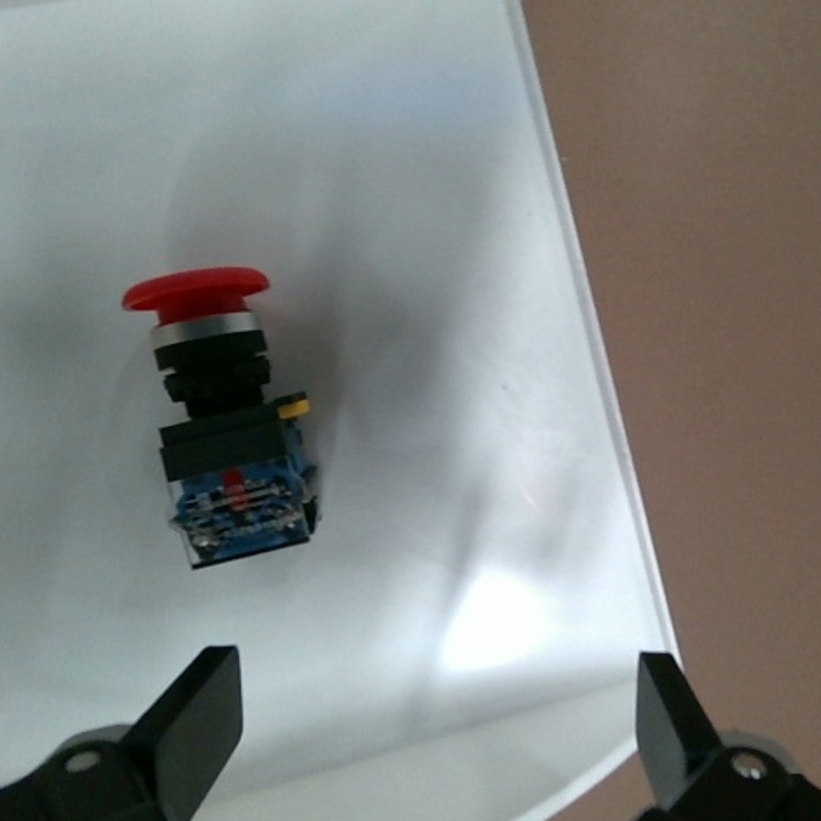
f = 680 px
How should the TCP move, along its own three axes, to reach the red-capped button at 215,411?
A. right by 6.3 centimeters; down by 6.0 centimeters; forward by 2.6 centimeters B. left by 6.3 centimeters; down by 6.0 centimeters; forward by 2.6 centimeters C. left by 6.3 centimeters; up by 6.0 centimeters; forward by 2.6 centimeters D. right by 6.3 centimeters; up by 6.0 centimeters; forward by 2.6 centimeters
C. left by 6.3 centimeters; up by 6.0 centimeters; forward by 2.6 centimeters
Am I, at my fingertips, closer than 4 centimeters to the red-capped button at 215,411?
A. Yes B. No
B. No
